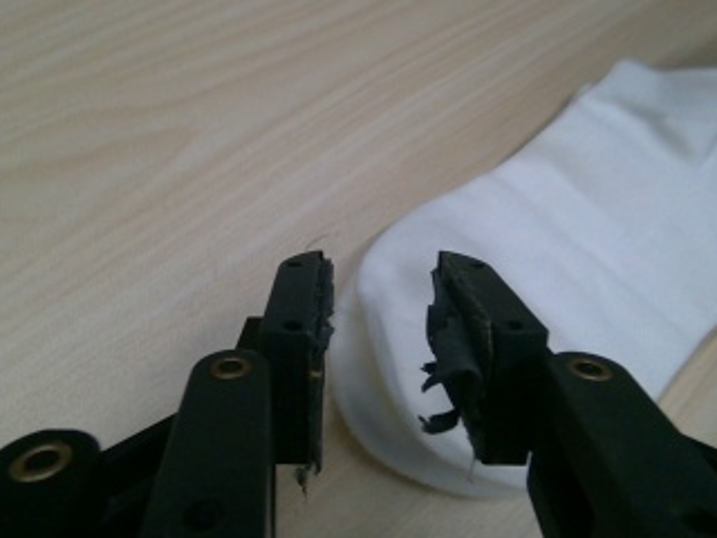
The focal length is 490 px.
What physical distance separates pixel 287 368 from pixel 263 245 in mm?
76

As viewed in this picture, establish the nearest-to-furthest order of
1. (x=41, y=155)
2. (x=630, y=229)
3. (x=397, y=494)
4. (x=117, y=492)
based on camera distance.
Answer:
1. (x=117, y=492)
2. (x=397, y=494)
3. (x=41, y=155)
4. (x=630, y=229)

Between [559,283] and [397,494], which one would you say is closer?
[397,494]

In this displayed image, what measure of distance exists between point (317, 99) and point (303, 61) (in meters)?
0.02

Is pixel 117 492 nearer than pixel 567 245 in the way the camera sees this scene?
Yes

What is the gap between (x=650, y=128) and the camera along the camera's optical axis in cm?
19.5

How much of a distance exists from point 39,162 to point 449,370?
0.14 meters

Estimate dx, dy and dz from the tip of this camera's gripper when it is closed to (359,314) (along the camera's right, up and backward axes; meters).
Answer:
(-0.005, -0.004, -0.012)

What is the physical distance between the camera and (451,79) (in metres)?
0.19

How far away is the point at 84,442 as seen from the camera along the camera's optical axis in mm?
60

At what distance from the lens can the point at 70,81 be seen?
0.17 metres

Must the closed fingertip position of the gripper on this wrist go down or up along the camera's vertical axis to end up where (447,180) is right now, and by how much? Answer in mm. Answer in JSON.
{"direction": "up", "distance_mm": 38}

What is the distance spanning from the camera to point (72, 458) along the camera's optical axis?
0.06m

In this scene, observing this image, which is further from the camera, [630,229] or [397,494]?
[630,229]

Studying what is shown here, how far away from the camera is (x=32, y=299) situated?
129 mm

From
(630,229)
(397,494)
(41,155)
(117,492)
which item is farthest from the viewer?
(630,229)

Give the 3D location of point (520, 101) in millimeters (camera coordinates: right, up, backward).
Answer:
(63, 65, -193)

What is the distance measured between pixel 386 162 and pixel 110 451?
0.13 meters

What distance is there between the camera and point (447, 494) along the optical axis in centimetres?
12.3

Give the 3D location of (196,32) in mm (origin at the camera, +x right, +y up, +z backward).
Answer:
(-63, 92, -185)

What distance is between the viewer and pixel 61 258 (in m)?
0.14

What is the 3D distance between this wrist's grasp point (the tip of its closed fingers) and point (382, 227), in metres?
0.05

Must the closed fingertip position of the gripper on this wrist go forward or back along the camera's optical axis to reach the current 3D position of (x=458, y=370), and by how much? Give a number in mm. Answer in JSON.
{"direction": "back", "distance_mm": 31}

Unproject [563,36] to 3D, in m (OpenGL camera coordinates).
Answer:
(0.090, 0.102, -0.216)

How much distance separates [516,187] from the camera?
17.1 cm

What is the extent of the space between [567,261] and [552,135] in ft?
0.16

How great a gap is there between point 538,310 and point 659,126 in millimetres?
104
